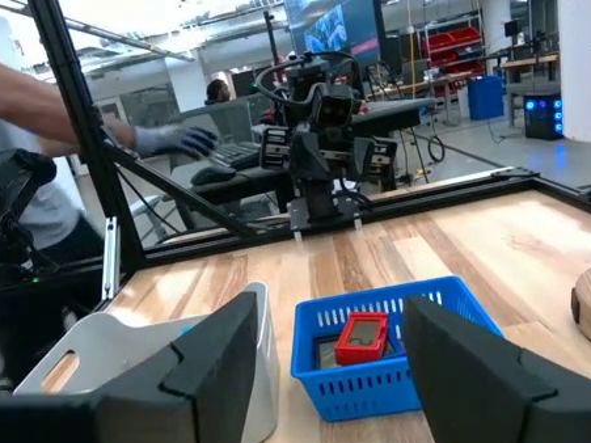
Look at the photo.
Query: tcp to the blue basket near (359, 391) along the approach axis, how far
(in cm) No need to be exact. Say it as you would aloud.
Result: Sixteen centimetres.
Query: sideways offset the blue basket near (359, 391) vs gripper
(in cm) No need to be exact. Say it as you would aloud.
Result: Right: four centimetres.
